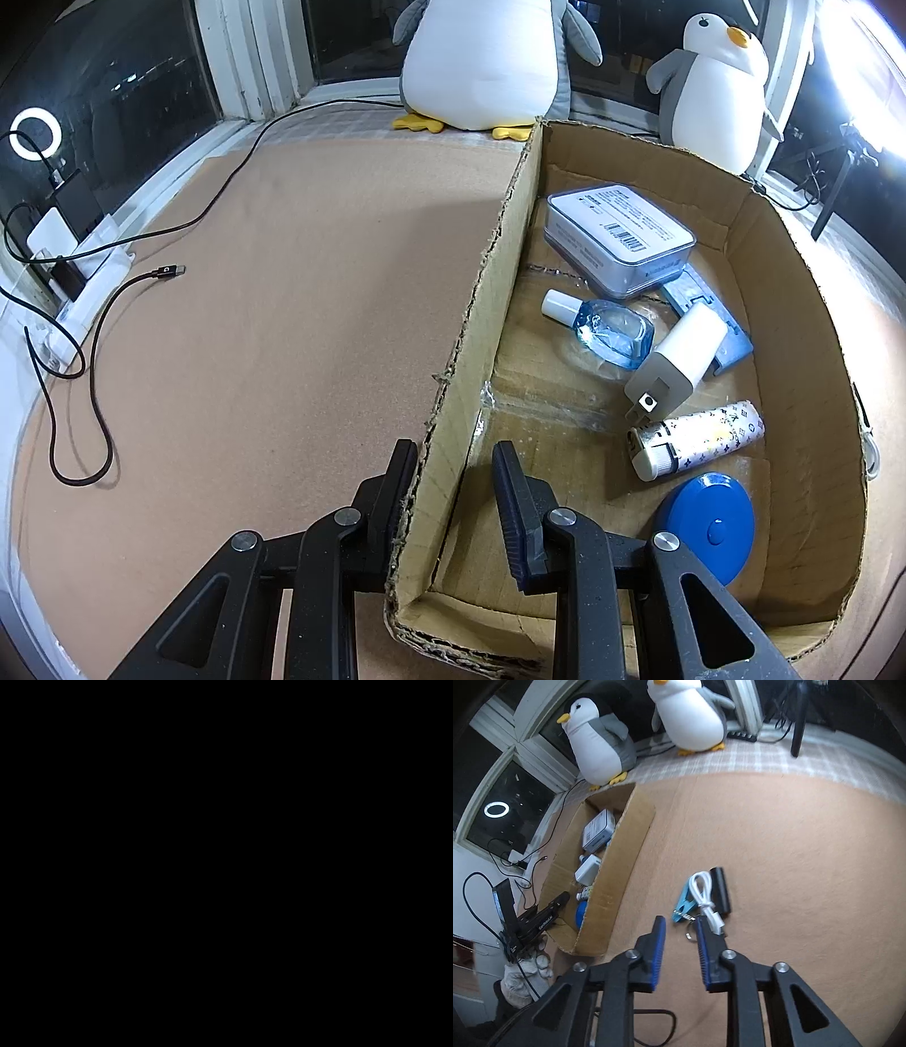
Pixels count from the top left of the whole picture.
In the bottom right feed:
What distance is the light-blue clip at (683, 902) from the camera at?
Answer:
19.7 cm
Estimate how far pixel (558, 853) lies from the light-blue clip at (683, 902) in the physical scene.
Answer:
26.9 cm
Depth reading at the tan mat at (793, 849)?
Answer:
17.6 cm
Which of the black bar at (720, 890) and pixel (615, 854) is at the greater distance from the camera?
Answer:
pixel (615, 854)
